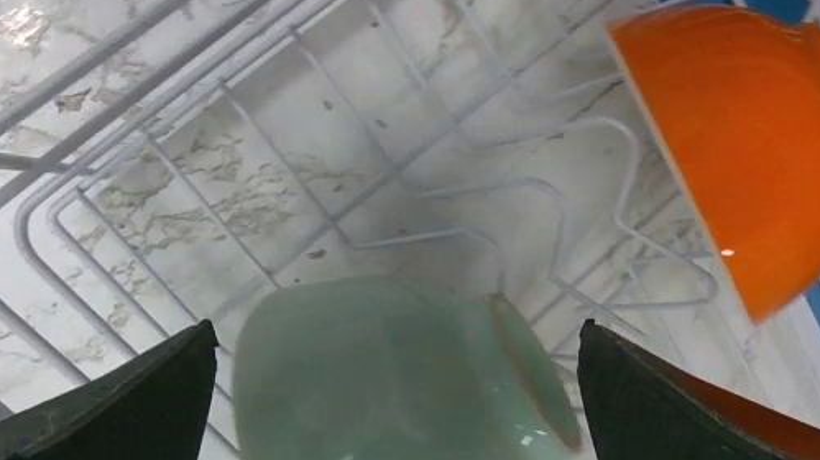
> Tell the distance of the fingers tips to the dish rack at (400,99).
[A] 0.140 meters
[B] 0.209 meters
[A]
> How far would the fingers have to move in a straight line to touch the orange bowl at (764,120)?
[A] 0.057 meters
[B] 0.122 meters
[C] 0.178 meters
[D] 0.084 meters
[B]
